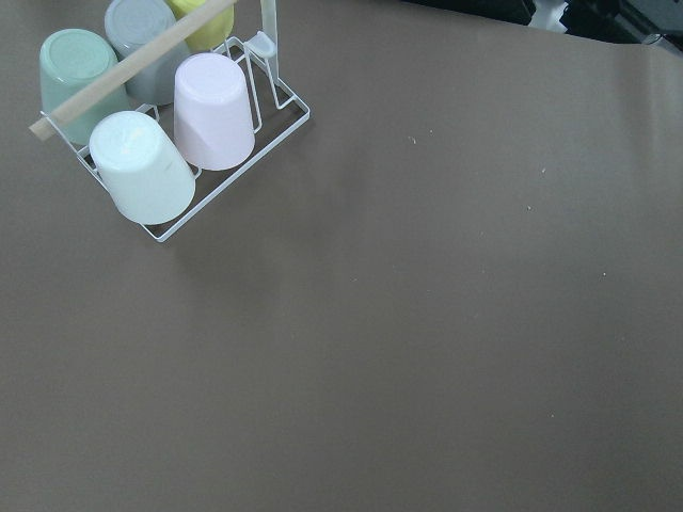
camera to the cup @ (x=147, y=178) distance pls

40 centimetres

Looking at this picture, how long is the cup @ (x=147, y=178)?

10 centimetres

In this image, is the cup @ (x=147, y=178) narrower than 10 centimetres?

yes

